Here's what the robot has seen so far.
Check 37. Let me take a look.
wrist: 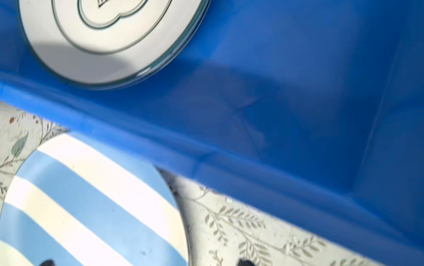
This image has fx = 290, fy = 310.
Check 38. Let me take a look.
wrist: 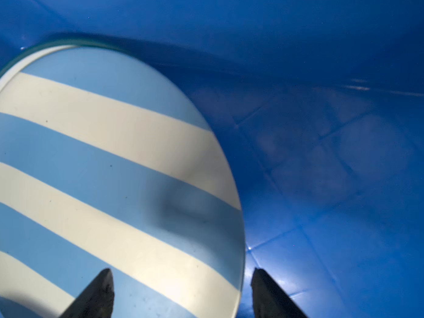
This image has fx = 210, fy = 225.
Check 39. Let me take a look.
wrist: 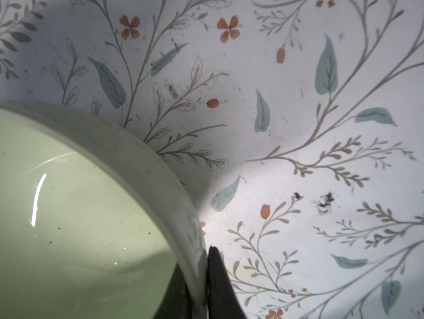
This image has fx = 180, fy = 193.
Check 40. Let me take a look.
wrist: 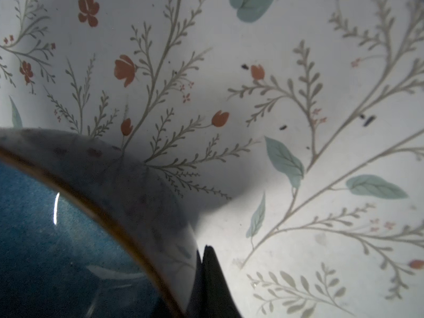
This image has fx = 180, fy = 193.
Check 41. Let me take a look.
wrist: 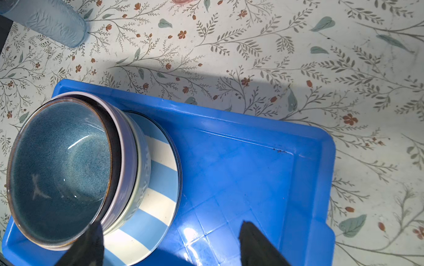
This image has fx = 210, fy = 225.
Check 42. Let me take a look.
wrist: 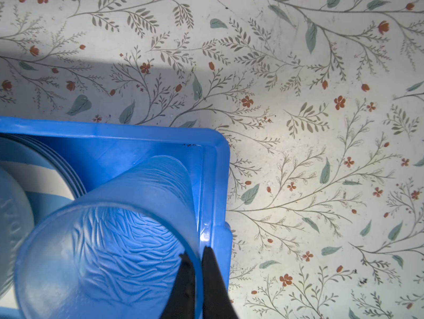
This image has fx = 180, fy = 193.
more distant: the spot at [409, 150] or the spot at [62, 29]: the spot at [409, 150]
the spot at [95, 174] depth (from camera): 224 mm
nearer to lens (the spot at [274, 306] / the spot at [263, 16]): the spot at [263, 16]
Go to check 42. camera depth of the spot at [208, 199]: 161 mm
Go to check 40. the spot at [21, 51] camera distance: 117 mm
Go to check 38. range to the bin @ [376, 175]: 130 mm
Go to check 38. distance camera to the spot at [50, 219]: 123 mm
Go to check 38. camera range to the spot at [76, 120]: 115 mm
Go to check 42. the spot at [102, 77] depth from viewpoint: 216 mm
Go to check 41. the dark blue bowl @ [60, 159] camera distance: 247 mm
